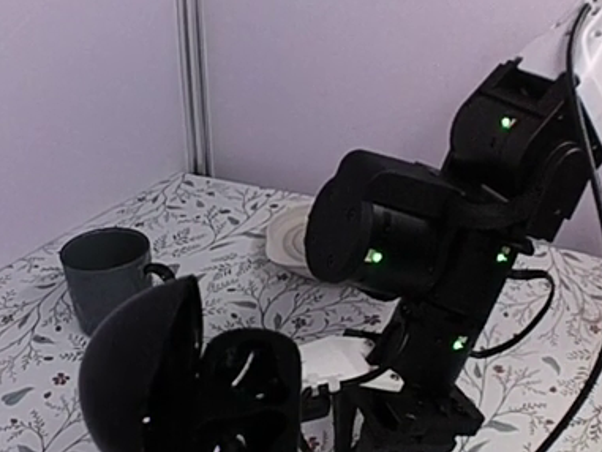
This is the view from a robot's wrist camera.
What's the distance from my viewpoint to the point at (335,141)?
The point at (335,141) has a depth from the camera of 84.7 cm.

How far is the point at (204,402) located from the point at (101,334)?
In the real scene, the point at (204,402) and the point at (101,334) are separated by 2.2 cm, point to point.

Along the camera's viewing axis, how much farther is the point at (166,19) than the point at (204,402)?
Relative to the camera, the point at (166,19) is deeper than the point at (204,402) by 72.4 cm.

